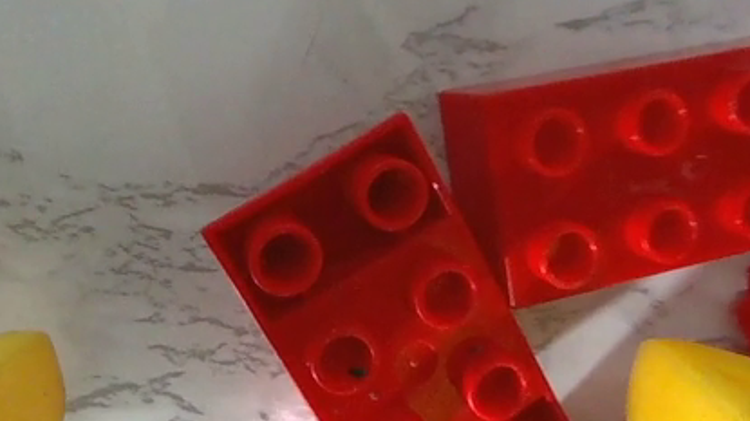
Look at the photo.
The red eight-stud brick located at (394, 344): lateral and vertical shift needed to align the TCP, in cm? Reply in plain English. Slide 0.7 centimeters to the right and 0.2 centimeters up.
